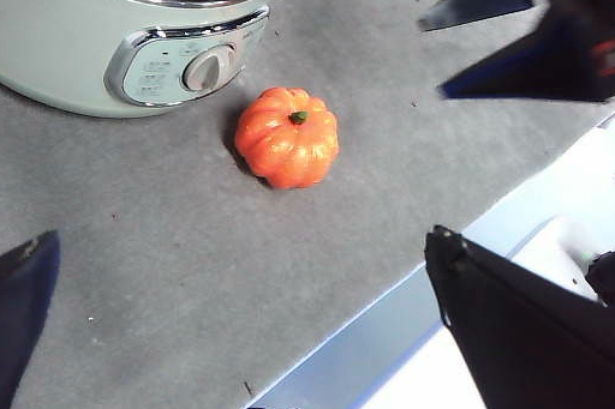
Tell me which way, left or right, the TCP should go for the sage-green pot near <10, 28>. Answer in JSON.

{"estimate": "left"}

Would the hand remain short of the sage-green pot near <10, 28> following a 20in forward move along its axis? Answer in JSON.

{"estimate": false}

